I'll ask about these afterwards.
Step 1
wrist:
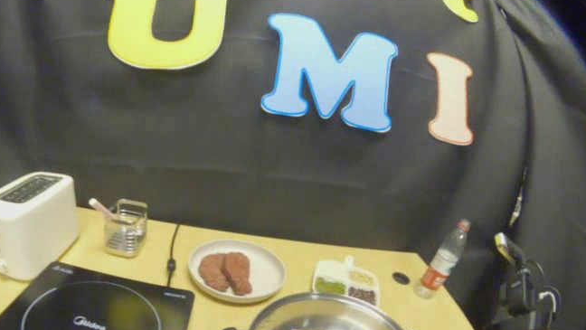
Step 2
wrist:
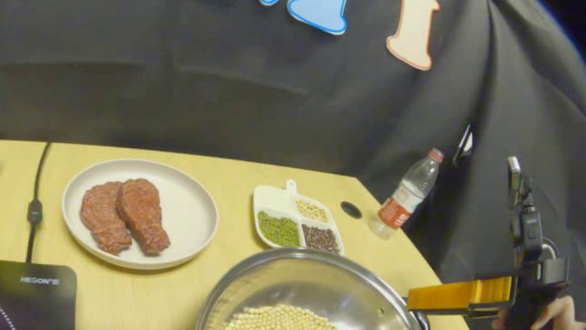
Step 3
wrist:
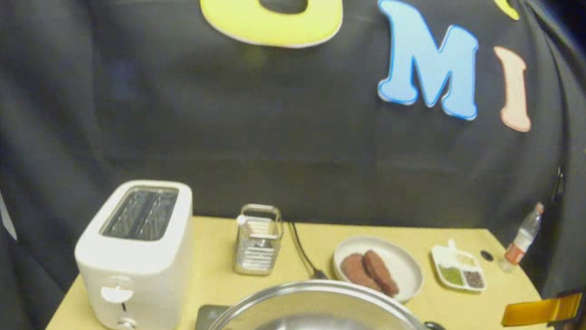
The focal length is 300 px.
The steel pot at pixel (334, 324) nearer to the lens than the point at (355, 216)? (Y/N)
Y
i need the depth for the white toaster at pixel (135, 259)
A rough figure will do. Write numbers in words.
Ten inches
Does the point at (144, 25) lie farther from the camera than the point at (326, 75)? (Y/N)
N
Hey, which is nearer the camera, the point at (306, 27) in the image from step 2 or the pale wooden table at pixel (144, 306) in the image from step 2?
The pale wooden table at pixel (144, 306) in the image from step 2
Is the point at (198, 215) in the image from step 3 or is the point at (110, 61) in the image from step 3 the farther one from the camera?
The point at (198, 215) in the image from step 3
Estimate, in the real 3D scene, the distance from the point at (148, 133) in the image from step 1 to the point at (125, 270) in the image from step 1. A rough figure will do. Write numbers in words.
Sixteen inches
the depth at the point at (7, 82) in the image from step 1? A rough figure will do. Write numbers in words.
Twenty inches
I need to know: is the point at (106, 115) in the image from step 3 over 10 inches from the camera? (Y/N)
Y
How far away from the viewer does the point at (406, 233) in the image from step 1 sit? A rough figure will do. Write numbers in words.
Thirty-six inches
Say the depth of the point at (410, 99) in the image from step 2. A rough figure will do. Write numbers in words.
Thirty-two inches
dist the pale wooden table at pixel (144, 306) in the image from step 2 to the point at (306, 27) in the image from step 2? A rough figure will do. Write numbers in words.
Twenty-four inches
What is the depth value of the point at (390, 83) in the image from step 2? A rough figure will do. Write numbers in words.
Twenty-nine inches
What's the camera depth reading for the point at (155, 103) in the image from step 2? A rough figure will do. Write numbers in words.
Nineteen inches
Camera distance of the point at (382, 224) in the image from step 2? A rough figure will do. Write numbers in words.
Twenty-four inches
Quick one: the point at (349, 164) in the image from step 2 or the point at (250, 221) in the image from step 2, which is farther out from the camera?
The point at (349, 164) in the image from step 2
